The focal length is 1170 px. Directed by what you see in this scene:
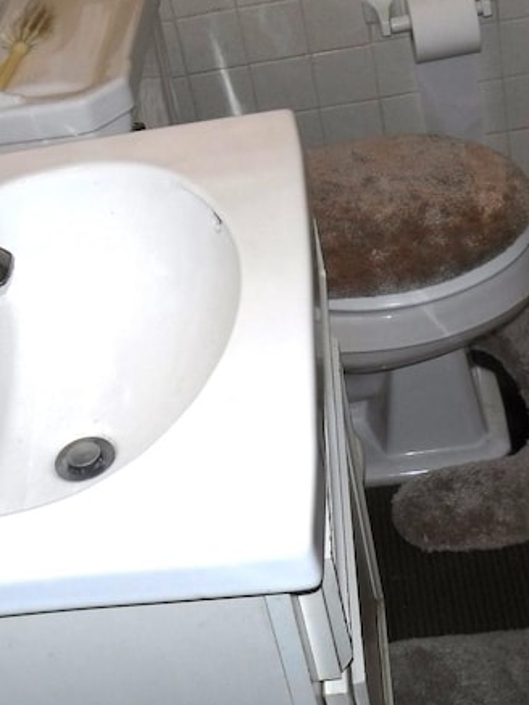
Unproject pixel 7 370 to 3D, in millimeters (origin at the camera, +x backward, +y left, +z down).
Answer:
(-1113, 246, 17)

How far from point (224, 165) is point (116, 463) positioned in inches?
12.6

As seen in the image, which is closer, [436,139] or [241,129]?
[241,129]

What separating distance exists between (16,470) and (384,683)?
0.62m

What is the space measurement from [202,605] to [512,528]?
44.3 inches

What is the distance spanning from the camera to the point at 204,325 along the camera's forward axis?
104 cm

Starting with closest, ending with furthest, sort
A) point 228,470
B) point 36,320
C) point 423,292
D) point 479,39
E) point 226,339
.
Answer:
point 228,470
point 226,339
point 36,320
point 423,292
point 479,39

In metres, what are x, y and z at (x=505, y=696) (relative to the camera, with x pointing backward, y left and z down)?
(-1.64, -0.32, 0.45)

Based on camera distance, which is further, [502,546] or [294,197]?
[502,546]

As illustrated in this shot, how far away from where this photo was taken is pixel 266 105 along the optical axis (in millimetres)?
2201

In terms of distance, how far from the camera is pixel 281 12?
207cm

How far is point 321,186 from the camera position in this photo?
177 cm

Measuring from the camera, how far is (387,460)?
1.98 metres

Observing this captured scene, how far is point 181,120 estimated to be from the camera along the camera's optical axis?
212 cm

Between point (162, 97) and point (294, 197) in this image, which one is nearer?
point (294, 197)

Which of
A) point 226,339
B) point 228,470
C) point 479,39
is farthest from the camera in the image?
point 479,39

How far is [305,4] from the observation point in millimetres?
2067

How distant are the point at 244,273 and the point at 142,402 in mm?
159

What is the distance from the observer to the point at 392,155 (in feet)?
5.96

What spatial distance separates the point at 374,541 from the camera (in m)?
1.89

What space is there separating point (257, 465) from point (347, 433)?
1.79 ft

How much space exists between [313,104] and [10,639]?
1543 millimetres

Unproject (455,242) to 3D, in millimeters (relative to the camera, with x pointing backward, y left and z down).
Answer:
(-1661, -267, -155)
